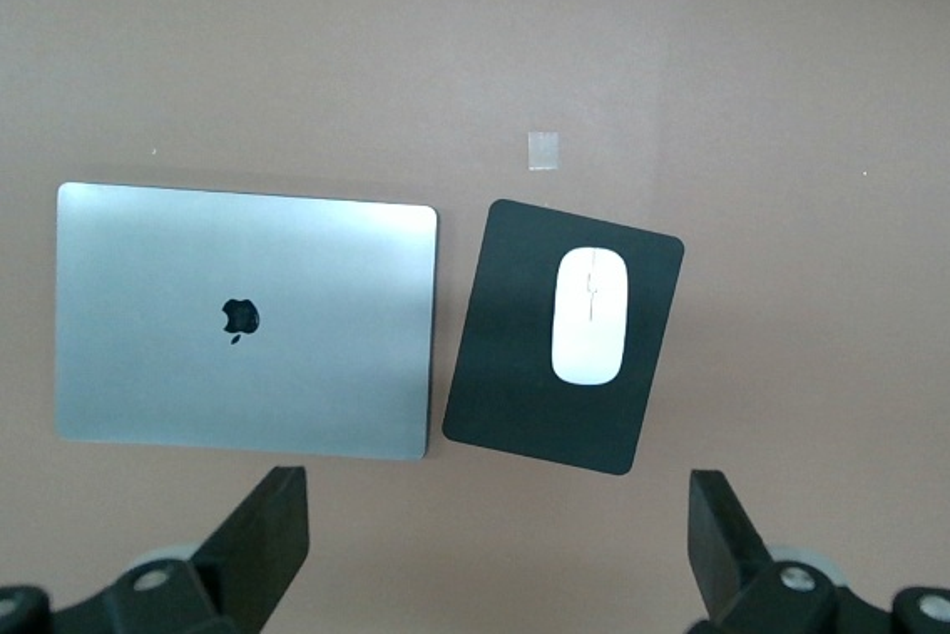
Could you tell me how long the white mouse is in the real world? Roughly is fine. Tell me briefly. It's about 11 centimeters long.
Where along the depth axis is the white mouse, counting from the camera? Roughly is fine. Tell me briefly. I'd estimate 52 centimeters.
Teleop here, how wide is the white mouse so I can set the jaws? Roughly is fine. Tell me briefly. I'd say 6 centimeters.
